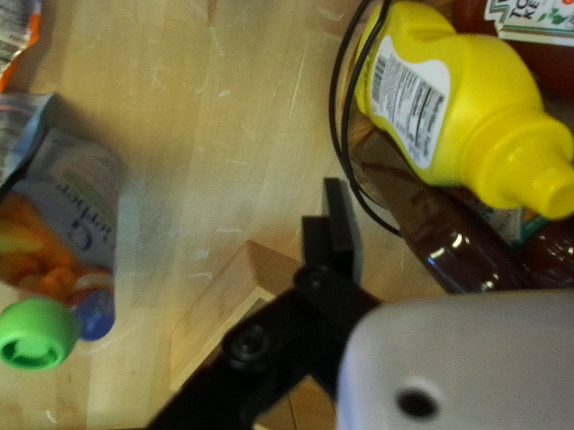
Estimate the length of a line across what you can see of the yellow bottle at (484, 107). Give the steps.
Physical size ~ 6.3 cm
Opposite edges: (449, 185), (512, 50)
Size in pixels = sqrt((512 - 449)**2 + (185 - 50)**2) = 149 px
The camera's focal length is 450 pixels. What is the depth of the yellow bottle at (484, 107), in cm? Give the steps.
Distance = focal length * physical size / size in pixels = 450 * 6.3 / 149 = 19.0 cm
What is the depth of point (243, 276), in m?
0.354
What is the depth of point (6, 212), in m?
0.207
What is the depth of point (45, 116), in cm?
27.5
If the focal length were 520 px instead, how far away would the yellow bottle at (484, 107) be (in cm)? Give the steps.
Distance = focal length * physical size / size in pixels = 520 * 6.3 / 149 = 22.0 cm
